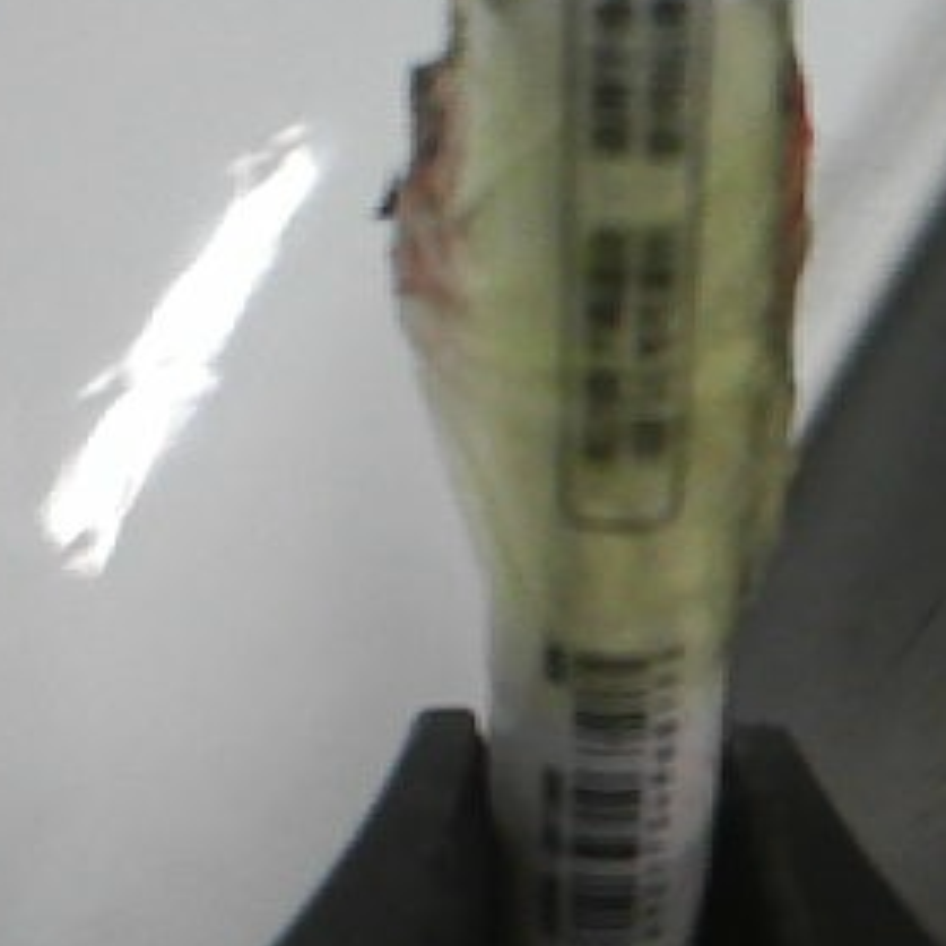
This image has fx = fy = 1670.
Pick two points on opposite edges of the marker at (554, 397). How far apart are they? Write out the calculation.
True span: about 1.8 cm
Endpoints: (425, 395), (791, 403)
Apparent span = sqrt((791 - 425)^2 + (403 - 395)^2) = 366 px
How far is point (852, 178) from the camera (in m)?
0.24
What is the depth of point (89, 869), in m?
0.20
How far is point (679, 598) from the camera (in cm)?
8.3
